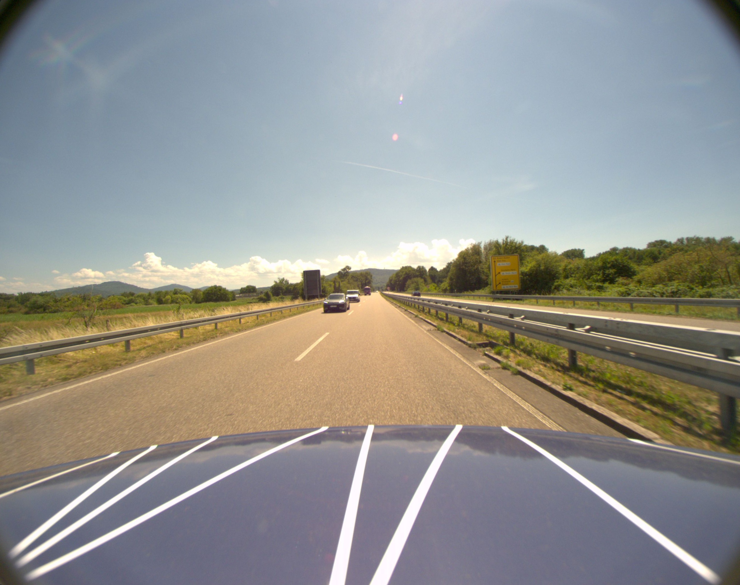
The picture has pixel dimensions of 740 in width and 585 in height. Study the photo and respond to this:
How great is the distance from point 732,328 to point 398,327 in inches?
469

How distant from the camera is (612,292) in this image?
22.0m

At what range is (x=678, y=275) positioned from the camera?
21588 mm

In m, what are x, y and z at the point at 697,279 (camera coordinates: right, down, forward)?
(21.36, -1.06, 17.04)

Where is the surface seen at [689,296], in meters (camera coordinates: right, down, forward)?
(17.69, 0.05, 14.46)

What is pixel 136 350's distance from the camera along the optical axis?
9.18 m

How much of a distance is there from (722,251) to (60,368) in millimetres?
35835

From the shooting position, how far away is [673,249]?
20.0 m

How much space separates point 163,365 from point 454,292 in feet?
164

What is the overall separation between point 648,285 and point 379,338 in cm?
2466

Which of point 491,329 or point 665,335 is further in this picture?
point 665,335

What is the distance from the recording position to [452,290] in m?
56.0

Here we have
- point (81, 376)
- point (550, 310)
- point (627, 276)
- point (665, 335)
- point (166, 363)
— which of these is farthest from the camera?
point (627, 276)

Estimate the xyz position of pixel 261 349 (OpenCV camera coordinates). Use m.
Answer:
(-3.41, 1.68, 8.10)

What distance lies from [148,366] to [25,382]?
1842 mm

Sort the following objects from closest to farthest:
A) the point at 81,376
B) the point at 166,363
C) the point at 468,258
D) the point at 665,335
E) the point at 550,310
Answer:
the point at 81,376 → the point at 166,363 → the point at 665,335 → the point at 550,310 → the point at 468,258

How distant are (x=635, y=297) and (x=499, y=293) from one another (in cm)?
1900

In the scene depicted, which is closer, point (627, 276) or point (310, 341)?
point (310, 341)

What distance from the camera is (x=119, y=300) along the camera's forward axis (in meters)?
17.8

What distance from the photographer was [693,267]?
65.3 feet

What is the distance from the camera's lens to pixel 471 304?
29.7 metres

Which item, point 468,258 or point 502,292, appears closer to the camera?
point 502,292

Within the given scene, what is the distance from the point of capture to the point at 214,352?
7.91 m
